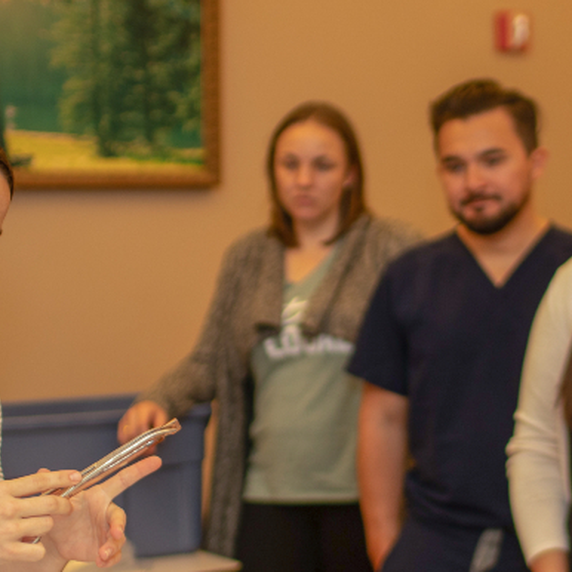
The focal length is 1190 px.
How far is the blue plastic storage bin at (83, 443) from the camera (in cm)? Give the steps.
Endpoints: (3, 476), (202, 476)
True span ≈ 34.6 cm
Apparent span = 202 − 3 = 199 px
Depth = focal length × true span ÷ apparent span = 1190 × 34.6 ÷ 199 = 206.9 cm
